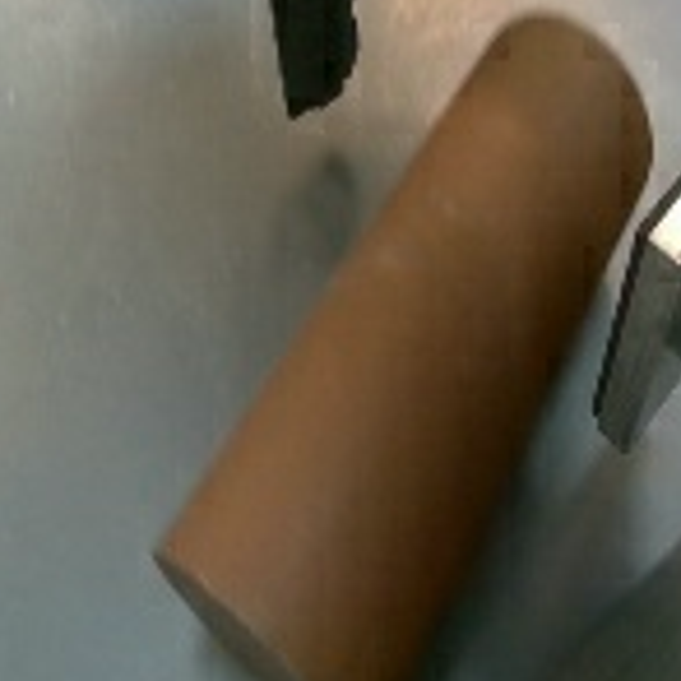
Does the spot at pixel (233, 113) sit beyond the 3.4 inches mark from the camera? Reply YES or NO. YES.
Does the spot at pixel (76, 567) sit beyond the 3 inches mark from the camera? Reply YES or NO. YES.
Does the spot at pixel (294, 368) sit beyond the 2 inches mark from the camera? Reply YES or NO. YES.
